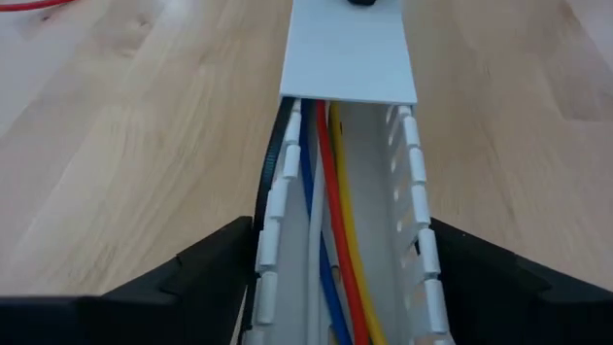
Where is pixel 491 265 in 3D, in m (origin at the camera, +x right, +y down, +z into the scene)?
(0.041, 0.021, 0.069)

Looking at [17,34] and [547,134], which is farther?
[17,34]

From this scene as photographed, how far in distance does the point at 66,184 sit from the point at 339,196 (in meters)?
0.13

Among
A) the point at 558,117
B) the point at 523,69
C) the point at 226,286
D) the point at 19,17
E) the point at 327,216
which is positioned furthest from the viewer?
the point at 19,17

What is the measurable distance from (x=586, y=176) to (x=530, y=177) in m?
0.03

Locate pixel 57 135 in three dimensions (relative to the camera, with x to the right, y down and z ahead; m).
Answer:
(-0.133, -0.020, 0.168)

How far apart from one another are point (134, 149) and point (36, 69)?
10.0 cm

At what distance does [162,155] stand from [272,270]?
0.10 metres

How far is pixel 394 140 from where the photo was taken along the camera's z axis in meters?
0.12

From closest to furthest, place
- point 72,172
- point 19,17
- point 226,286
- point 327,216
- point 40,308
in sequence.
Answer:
point 40,308
point 226,286
point 327,216
point 72,172
point 19,17

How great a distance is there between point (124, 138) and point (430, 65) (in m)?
0.19

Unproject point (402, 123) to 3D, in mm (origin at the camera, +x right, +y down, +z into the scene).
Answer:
(35, -18, 114)

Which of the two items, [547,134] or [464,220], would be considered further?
[547,134]

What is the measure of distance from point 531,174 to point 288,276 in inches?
5.17

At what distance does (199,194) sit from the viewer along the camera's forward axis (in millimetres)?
150

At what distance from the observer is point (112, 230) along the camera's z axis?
140mm

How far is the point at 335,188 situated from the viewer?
13.2 centimetres

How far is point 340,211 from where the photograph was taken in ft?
0.42

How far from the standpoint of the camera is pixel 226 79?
0.19 m

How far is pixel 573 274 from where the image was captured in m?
0.13

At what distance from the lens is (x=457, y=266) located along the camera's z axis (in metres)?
0.08

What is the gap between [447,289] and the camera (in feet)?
0.29
